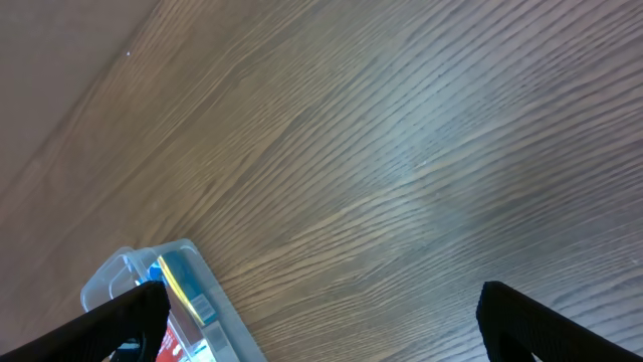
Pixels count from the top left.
- Is it a move to the right to line the TCP up with the container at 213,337? True or false?
- false
- Given the gripper's current pointing direction, how far ahead of the fingertips is the container? Write numbers in words.
- twenty-three centimetres
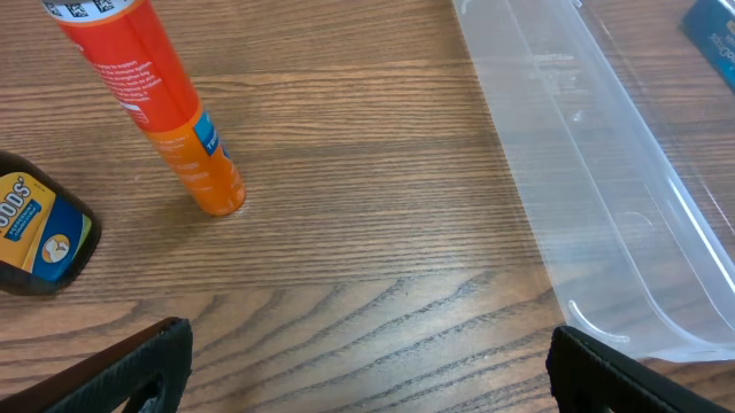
- Is it a move to the right to line the TCP up with the container at 611,99? True or false?
- true
- Given the gripper's current pointing direction, how far ahead of the fingertips is the orange bottle at 113,28? Write numbers in words.
- six centimetres
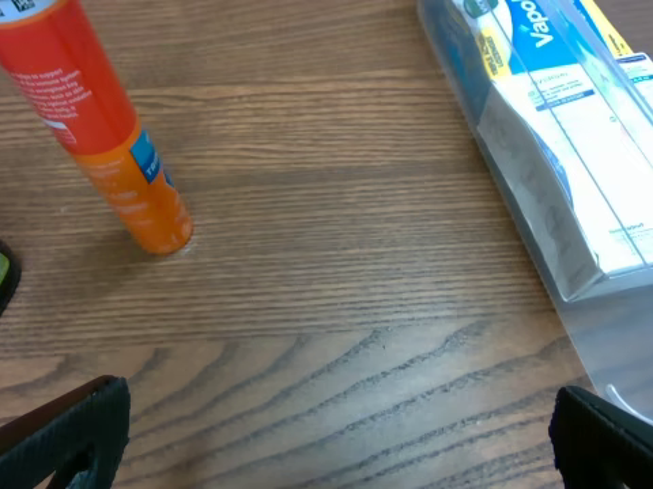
- Is it a move to the right to line the TCP up with the container at 641,211? True or false?
- true
- Given the gripper's current pointing direction, how far ahead of the fingertips is the orange bottle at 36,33? Write numbers in words.
- six centimetres
